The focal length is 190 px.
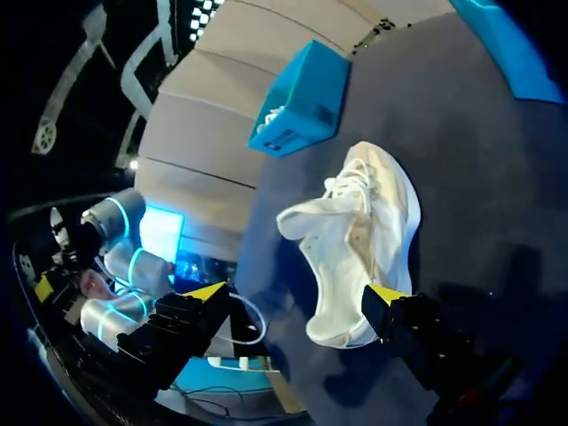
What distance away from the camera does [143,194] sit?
4.982ft

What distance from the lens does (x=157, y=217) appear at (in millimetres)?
1505

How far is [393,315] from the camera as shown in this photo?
2.87 inches

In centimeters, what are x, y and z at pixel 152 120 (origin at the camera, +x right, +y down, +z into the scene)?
(-143.5, -97.5, 124.7)

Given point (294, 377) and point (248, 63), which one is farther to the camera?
point (248, 63)

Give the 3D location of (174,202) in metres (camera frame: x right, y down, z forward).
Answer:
(-1.309, -0.167, 1.693)

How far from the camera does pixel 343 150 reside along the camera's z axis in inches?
15.04

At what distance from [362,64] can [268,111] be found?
1.446 ft

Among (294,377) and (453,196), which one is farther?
(294,377)

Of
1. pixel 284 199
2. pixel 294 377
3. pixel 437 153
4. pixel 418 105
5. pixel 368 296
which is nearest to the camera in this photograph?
pixel 368 296

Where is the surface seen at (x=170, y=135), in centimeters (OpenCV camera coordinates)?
(-124.2, -82.0, 140.7)

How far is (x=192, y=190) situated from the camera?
1724 mm

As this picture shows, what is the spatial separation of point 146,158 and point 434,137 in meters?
2.162

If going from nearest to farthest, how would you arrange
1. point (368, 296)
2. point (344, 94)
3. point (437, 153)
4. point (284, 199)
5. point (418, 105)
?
point (368, 296), point (437, 153), point (418, 105), point (344, 94), point (284, 199)

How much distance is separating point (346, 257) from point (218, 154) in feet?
5.974

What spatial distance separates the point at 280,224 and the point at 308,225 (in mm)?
33

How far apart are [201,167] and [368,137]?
5.834 ft

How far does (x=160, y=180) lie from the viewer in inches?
60.84

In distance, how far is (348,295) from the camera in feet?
0.653

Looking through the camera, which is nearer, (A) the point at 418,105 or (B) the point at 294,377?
(A) the point at 418,105

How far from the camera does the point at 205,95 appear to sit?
4.519 feet

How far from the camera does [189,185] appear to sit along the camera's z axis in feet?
5.546

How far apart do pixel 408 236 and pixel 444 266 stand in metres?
0.062
